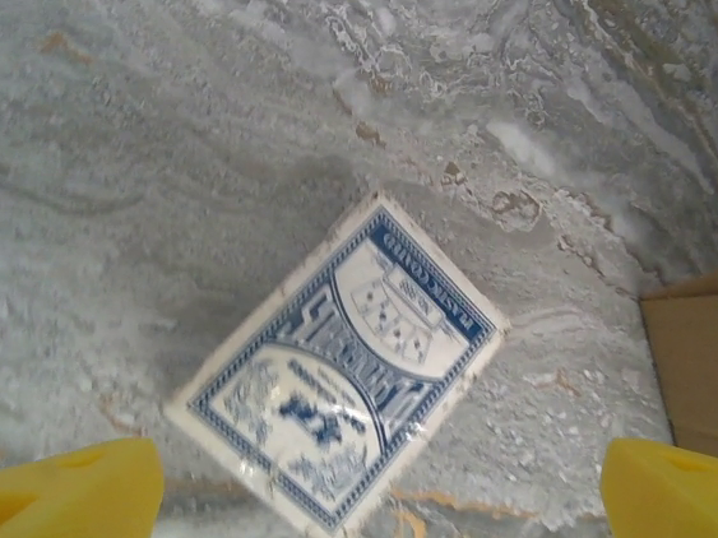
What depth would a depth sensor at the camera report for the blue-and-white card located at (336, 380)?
14.5 cm
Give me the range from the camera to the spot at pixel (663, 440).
20.0 cm
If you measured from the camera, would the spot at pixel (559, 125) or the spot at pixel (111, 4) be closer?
the spot at pixel (111, 4)
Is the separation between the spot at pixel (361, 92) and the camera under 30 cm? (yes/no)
yes
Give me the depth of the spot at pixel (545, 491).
18.2 cm
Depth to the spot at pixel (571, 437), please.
18.8 cm
